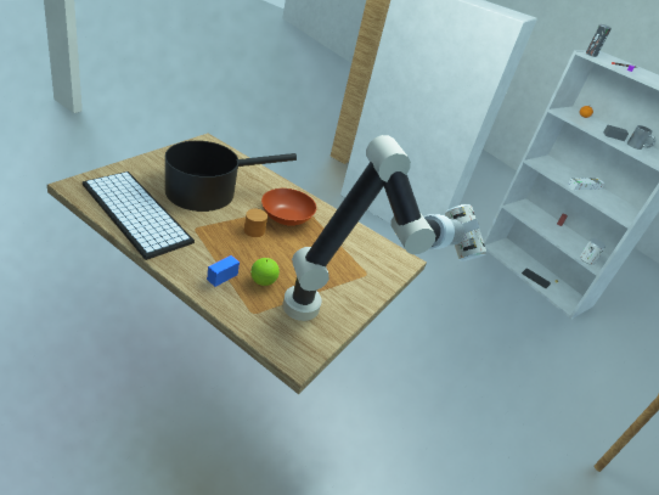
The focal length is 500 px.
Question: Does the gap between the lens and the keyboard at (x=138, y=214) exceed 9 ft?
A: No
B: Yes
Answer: A

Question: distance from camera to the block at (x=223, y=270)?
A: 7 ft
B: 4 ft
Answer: B

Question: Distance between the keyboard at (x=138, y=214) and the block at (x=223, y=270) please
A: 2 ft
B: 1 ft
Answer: B

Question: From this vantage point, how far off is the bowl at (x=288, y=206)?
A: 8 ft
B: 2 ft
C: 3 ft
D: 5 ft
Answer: D

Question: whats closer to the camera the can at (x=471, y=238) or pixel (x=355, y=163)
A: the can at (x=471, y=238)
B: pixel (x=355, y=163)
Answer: A

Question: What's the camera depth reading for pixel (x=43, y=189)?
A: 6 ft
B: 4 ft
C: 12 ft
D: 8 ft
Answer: D

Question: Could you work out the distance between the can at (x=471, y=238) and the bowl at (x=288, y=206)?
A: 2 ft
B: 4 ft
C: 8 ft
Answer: A

